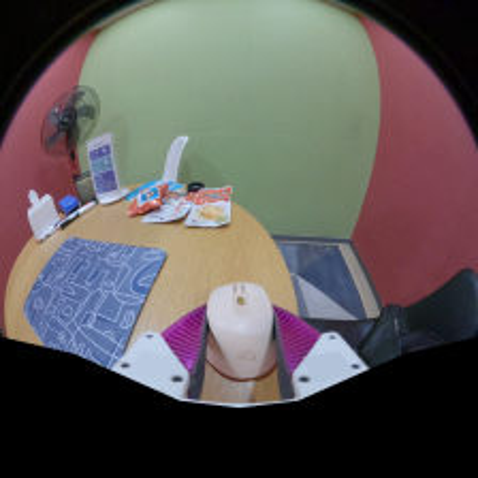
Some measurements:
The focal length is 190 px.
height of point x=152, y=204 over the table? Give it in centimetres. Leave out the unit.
2.1
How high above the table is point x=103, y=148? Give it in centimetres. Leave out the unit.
16.1
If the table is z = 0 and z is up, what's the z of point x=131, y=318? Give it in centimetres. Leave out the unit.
0.0
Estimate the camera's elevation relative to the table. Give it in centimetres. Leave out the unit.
19.3
